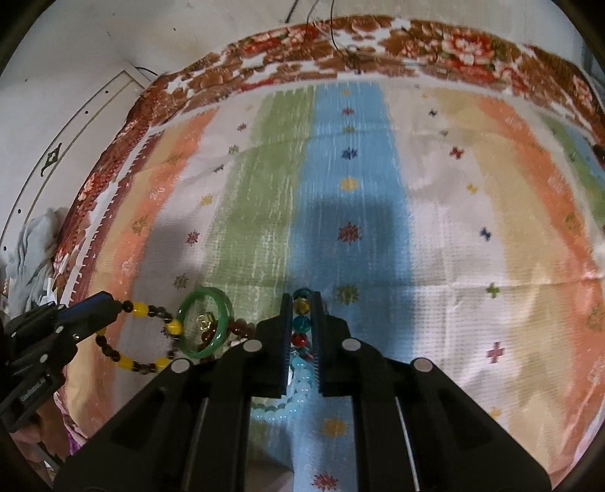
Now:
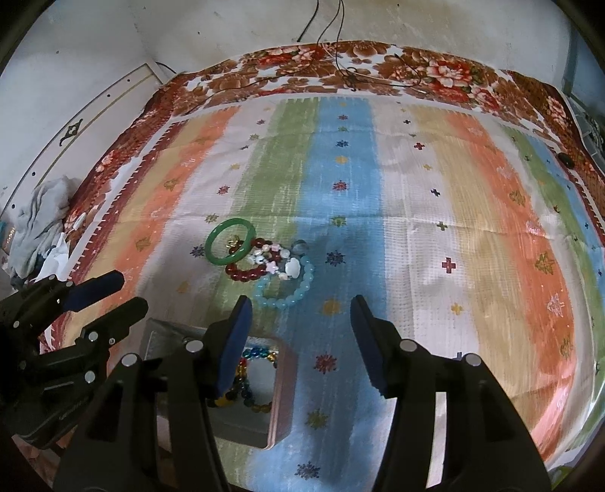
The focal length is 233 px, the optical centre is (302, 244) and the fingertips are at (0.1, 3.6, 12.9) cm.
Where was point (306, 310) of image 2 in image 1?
[303, 428]
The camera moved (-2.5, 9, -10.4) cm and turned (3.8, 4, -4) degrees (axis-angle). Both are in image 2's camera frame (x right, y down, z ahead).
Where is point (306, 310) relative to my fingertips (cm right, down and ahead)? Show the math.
Match in image 1: (303, 428)
Lens distortion: too large to triangulate
Estimated depth ~ 24.2 cm
Right of the camera = (x - centre x) * depth / focal length = (306 - 302) * 24.2 / 233 = 0.4 cm
Down from the camera = (y - centre y) * depth / focal length = (310 - 244) * 24.2 / 233 = 6.9 cm
From the fingertips = (right, down, depth) - fingertips = (0.4, 6.9, 24.2) - (0.1, 3.6, 12.9) = (0.3, 3.3, 11.3) cm
Between the fingers? no
